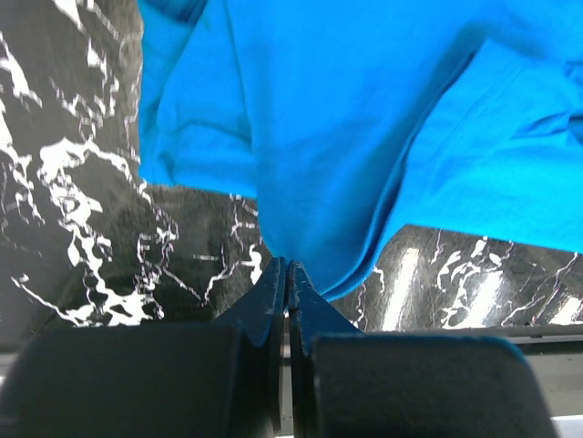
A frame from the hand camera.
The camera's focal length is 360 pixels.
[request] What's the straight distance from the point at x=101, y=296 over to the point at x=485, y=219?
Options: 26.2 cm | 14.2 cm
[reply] 26.2 cm
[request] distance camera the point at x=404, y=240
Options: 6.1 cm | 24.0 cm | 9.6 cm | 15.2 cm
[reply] 24.0 cm
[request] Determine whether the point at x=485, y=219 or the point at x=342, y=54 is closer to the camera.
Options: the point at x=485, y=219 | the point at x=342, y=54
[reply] the point at x=342, y=54
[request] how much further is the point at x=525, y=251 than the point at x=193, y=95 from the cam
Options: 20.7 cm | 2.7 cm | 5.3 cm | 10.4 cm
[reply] 10.4 cm
